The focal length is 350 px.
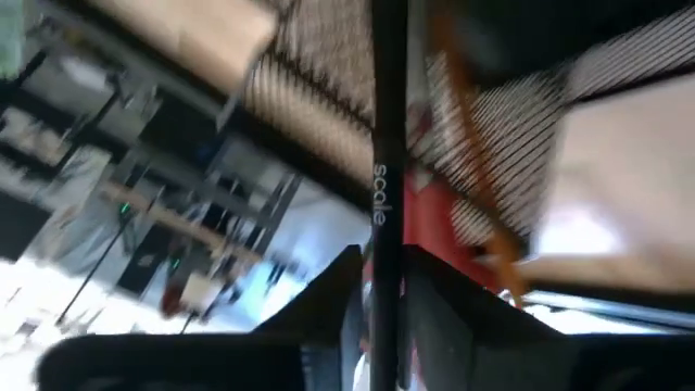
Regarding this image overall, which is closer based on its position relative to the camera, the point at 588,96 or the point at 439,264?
the point at 439,264

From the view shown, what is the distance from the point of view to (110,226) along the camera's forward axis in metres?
2.841

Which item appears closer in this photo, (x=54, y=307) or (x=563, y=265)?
(x=563, y=265)

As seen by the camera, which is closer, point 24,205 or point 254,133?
point 254,133

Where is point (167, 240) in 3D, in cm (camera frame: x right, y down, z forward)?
(-157.2, 35.9, 300.9)

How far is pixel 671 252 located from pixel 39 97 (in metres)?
3.499

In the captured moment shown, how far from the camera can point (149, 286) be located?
3.014 m

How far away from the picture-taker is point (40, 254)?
269.2 centimetres

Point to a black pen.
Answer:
(387,163)

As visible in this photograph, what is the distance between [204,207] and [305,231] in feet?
3.018

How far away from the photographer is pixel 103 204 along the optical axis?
280.1 cm

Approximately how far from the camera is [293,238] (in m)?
3.289

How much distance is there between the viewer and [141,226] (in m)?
2.921

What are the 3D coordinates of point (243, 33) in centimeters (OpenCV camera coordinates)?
(-7.2, -11.2, 23.6)

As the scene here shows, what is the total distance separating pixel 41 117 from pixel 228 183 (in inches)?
55.16

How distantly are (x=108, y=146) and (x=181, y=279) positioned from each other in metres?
1.257

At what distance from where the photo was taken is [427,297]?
0.256 feet

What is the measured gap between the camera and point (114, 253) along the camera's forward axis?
9.462ft
